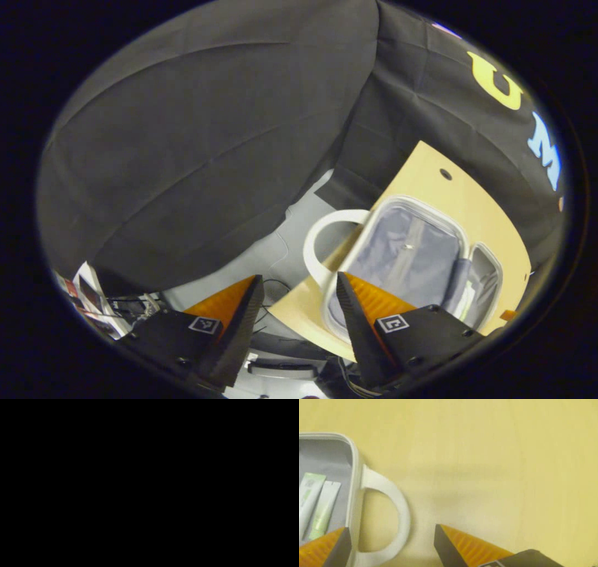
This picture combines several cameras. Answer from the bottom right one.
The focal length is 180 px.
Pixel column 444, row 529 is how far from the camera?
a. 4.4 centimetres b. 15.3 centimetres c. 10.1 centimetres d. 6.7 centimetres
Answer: b
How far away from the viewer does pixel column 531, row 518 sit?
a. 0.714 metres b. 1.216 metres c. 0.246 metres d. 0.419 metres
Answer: c
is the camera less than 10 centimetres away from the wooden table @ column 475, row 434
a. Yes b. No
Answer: b
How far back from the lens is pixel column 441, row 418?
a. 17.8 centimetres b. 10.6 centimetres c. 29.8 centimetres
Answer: c
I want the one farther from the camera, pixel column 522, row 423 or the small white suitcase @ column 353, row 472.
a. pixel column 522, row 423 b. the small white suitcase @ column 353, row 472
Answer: a
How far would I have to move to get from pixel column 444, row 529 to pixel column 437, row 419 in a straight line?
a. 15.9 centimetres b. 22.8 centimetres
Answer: b
